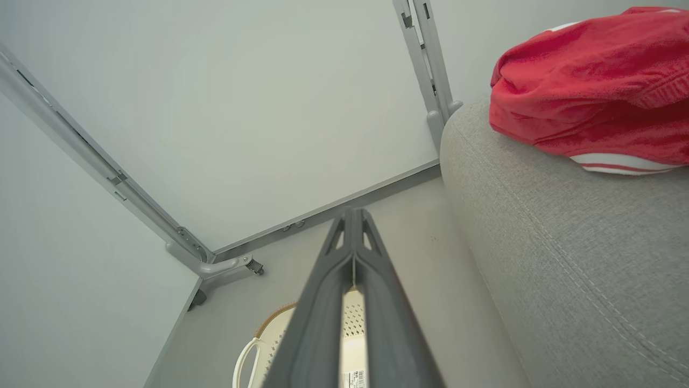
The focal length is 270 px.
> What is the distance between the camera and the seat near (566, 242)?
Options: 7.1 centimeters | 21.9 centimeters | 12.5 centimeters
21.9 centimeters
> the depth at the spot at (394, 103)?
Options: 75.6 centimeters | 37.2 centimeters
75.6 centimeters
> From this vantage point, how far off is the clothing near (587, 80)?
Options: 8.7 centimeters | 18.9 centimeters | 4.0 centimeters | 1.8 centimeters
18.9 centimeters
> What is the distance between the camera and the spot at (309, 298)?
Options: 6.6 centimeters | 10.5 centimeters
6.6 centimeters
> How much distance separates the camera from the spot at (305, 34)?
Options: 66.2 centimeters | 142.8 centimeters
66.2 centimeters
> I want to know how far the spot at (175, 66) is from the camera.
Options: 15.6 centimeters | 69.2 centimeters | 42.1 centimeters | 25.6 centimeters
69.2 centimeters
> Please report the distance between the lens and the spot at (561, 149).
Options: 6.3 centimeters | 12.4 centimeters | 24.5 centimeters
24.5 centimeters
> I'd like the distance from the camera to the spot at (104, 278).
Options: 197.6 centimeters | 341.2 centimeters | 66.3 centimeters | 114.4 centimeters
66.3 centimeters
